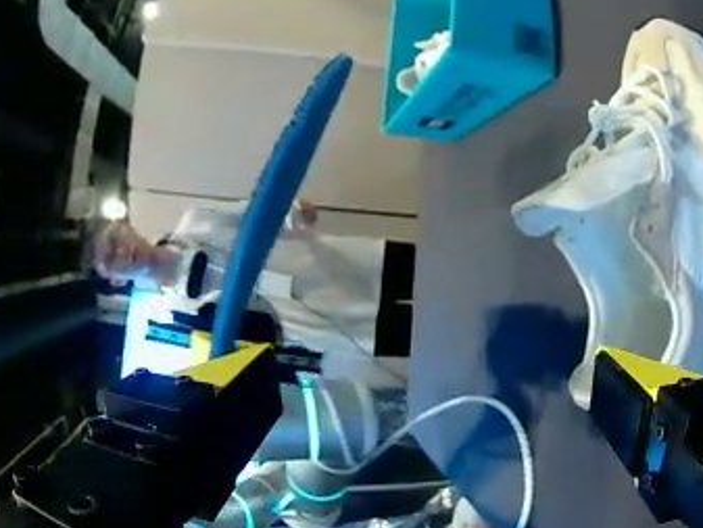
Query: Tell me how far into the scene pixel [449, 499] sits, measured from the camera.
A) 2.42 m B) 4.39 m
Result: A
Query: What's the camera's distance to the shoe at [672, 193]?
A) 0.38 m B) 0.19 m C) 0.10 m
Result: B
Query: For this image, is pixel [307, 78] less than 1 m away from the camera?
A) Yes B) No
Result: B
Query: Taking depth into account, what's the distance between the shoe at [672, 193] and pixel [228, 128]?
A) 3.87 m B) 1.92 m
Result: B
